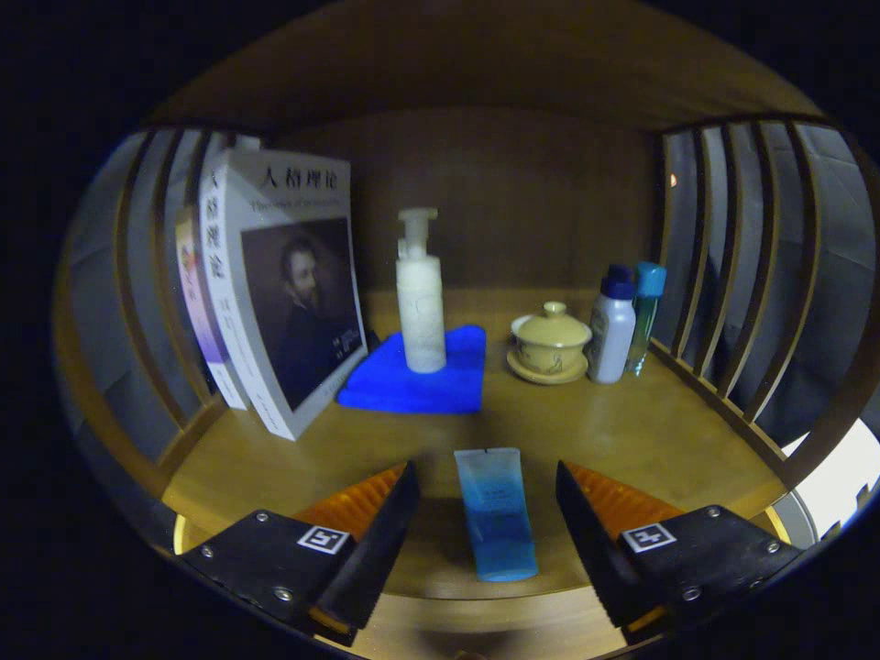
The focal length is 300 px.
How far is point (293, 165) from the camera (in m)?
0.163
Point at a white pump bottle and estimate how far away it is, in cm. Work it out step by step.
Pixel: (420, 296)
Endpoints: (396, 291), (442, 289)
Span in pixels = √((442 − 396)² + (291 − 289)²) = 46 px
True span ≈ 4.3 cm
Depth = focal length × true span / span in pixels = 300 × 4.3 / 46 = 28.0 cm
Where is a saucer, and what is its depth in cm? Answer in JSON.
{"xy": [552, 379], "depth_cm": 28.9}
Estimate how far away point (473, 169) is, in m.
0.302
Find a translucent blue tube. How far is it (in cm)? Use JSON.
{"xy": [493, 512], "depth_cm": 13.8}
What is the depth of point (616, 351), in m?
0.281
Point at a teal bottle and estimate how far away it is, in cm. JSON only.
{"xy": [644, 312], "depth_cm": 29.0}
